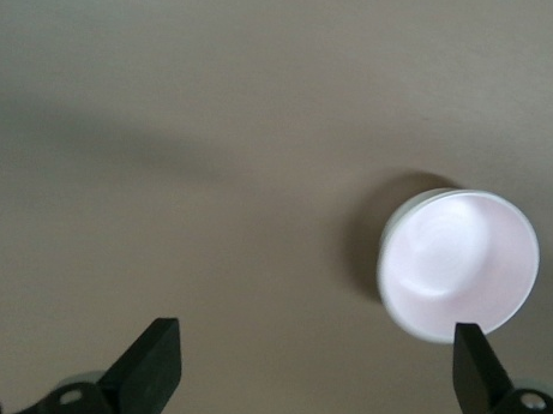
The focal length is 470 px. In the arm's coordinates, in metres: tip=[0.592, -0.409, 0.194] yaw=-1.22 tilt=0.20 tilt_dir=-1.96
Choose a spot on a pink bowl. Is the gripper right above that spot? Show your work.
Pink bowl: at (458, 264)
Spot straight below the gripper: (295, 199)
Gap right in the image: about 0.121 m
Gap up in the image: about -0.052 m
Image right, in the arm's axes = (cos(yaw), sin(yaw)) = (cos(-1.22), sin(-1.22)) = (0.344, -0.939)
Image up, in the arm's axes = (-sin(yaw), cos(yaw)) = (0.939, 0.344)
Move = gap right * image right + gap up * image up = 0.121 * (0.344, -0.939) + (-0.052) * (0.939, 0.344) = (-0.007, -0.132) m
Goal = tip + move = (0.592, -0.409) + (-0.007, -0.132) = (0.585, -0.541) m
Length of the move = sqrt((-0.007)^2 + (-0.132)^2) = 0.132 m
Lined up (within 0.02 m)? 0.132 >= 0.02, so no
